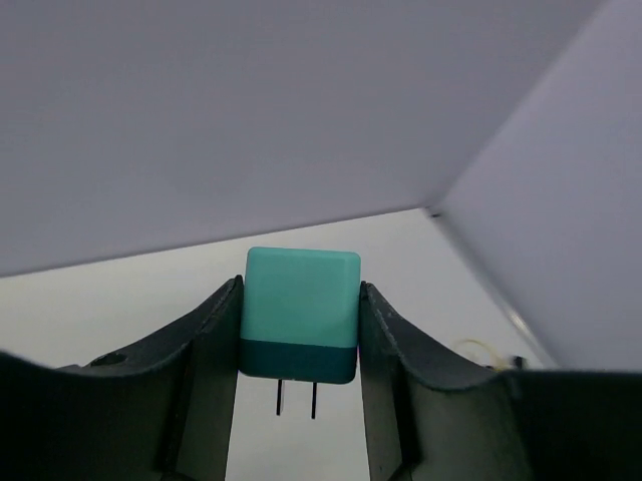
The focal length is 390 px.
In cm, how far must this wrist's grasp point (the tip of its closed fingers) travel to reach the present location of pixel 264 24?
32.1

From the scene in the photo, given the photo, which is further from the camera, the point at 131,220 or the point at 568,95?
the point at 568,95

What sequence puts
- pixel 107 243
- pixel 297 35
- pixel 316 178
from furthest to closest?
pixel 316 178
pixel 107 243
pixel 297 35

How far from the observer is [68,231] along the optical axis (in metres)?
0.48

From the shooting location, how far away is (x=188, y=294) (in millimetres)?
559

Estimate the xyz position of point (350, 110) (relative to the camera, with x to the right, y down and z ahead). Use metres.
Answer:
(0.042, -0.177, 0.525)

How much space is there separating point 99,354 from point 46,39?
1.124 ft

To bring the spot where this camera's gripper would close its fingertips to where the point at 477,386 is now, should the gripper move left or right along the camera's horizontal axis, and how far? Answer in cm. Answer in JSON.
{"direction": "right", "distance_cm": 2.3}

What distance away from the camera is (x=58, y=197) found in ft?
1.41

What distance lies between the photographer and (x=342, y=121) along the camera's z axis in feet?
1.76

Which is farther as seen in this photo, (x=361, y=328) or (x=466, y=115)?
(x=466, y=115)

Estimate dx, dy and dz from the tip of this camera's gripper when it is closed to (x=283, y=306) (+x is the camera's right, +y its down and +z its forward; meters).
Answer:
(-0.006, 0.004, -0.017)

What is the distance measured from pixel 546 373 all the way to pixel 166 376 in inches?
2.30

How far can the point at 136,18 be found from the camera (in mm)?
319

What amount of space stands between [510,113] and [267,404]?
661 millimetres

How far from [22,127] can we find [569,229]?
85.1 cm

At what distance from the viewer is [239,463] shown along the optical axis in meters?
0.45

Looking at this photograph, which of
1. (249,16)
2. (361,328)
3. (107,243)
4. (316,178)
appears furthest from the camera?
(316,178)

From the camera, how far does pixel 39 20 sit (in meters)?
0.29

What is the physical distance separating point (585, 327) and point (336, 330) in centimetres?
82.1

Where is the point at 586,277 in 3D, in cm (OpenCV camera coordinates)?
(50.7, 6.5, 73.9)

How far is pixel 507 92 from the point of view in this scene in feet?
2.19

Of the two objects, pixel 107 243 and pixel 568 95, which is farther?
pixel 568 95

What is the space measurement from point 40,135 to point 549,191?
2.681 feet

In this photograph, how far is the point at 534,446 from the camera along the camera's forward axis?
0.03m

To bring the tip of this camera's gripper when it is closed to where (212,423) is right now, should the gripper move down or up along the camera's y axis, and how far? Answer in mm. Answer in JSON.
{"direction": "down", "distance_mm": 27}

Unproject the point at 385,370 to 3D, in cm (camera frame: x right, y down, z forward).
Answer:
(1.4, 2.7, 8.3)
